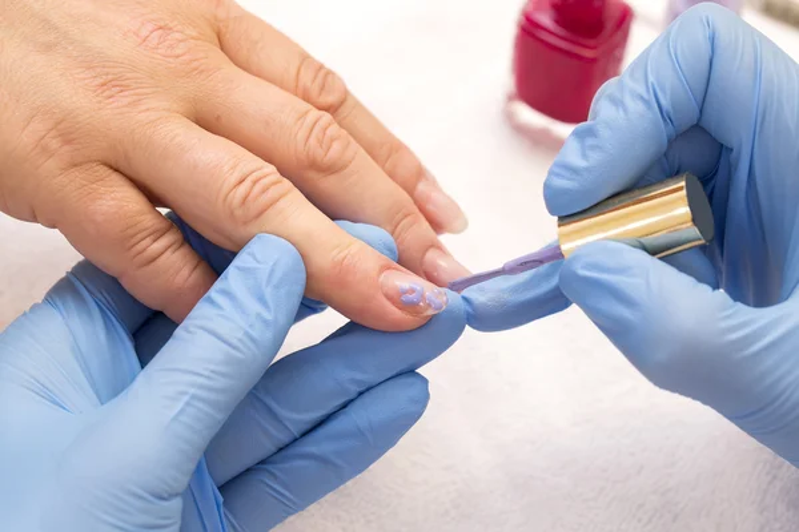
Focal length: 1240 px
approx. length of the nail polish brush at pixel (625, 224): 6 cm
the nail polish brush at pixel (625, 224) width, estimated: 1 cm
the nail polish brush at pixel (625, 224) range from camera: 28 cm
